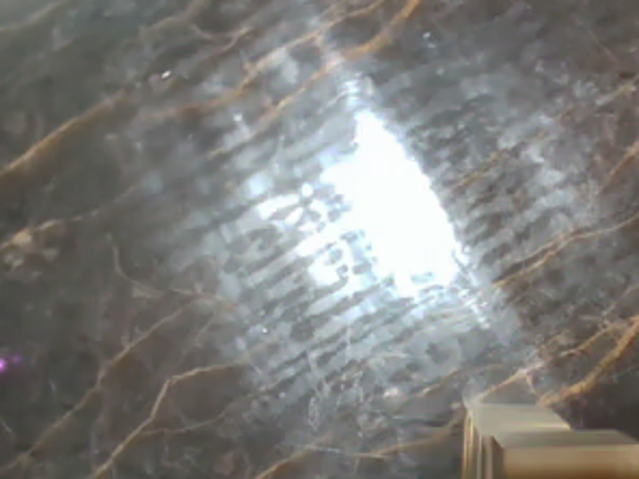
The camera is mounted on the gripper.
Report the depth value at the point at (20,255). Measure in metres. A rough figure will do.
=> 0.37 metres
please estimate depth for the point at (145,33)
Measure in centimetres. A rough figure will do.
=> 37 centimetres
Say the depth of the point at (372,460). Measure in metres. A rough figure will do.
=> 0.35 metres
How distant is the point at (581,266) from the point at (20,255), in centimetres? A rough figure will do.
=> 21 centimetres
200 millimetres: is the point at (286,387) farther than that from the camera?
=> Yes
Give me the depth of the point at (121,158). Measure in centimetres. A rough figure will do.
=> 37 centimetres
